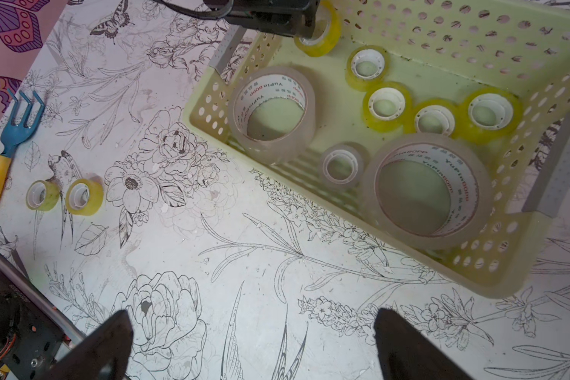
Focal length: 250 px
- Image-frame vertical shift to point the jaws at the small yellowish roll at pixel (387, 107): up
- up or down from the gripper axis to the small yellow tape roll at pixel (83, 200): down
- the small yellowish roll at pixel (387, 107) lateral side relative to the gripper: right
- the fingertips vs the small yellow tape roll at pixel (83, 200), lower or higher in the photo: lower
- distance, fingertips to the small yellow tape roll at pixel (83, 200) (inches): 14.7
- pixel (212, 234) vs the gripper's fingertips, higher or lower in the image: higher
